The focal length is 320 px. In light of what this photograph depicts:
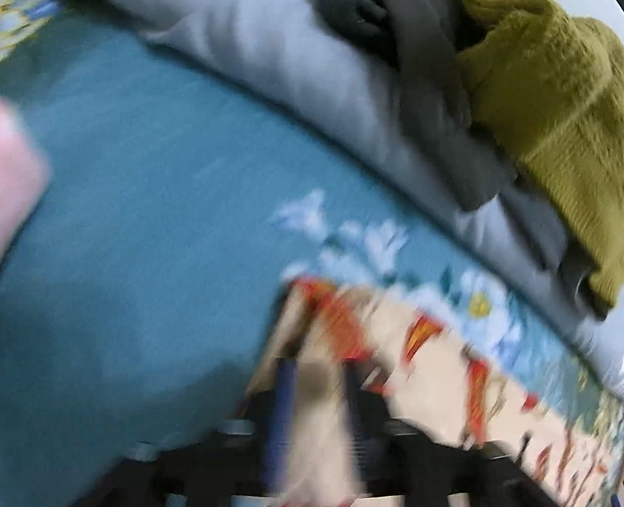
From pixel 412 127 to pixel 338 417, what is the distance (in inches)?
6.47

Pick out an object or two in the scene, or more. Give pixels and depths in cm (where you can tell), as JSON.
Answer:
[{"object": "dark garment", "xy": [421, 57], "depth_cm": 16.0}, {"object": "blue-grey flowered quilt", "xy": [257, 26]}, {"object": "olive fleece", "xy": [559, 93]}]

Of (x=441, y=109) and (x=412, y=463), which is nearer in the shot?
(x=412, y=463)

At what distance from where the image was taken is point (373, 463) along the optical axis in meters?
0.069

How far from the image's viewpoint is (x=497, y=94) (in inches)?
6.18

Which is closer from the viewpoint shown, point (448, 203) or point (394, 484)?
point (394, 484)

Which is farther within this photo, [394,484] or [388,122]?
[388,122]

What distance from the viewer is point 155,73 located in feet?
0.573

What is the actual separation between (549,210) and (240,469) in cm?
24.5

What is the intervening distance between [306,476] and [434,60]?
0.813 ft

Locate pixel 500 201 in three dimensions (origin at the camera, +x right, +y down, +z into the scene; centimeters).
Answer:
(13.3, -3.9, 19.3)

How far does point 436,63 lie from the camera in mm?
160

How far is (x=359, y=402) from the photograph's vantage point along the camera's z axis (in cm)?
8.9

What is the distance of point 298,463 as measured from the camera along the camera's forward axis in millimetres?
129

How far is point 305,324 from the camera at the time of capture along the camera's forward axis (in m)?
0.158

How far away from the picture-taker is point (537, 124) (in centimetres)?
14.4

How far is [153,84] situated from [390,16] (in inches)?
6.32

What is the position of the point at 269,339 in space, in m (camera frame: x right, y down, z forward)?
(-0.022, 0.044, 0.155)
